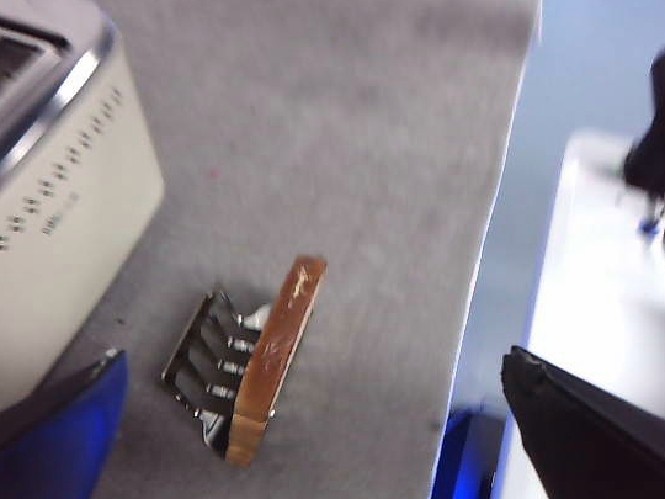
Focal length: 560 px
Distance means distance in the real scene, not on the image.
| distance the spot at pixel <0, 250> to the spot at pixel <95, 88> | 4.4 inches. |
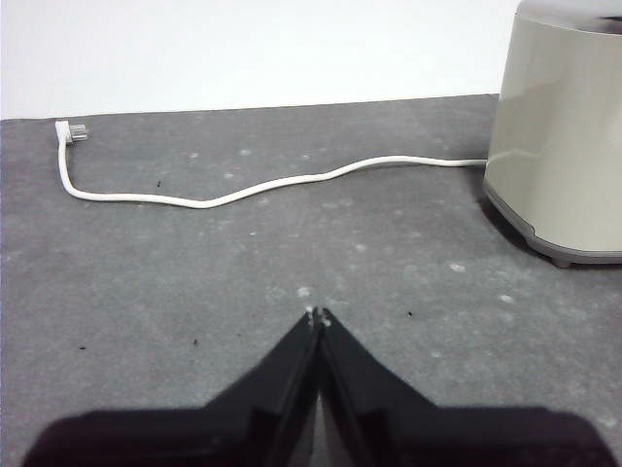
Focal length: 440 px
| distance the spot at pixel <232, 233> to the spot at pixel <322, 179> | 5.4 inches. |
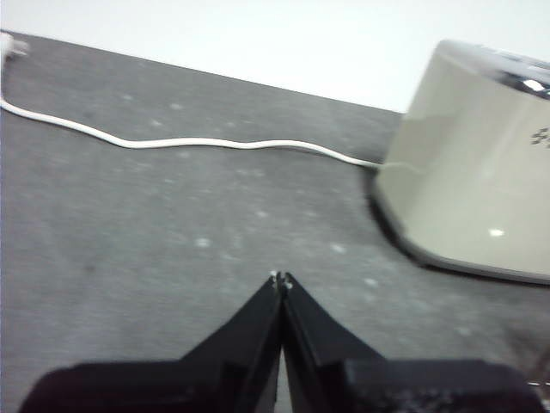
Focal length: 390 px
| distance the spot at pixel <271, 357> to the spot at pixel <288, 168> | 15.1 inches. |
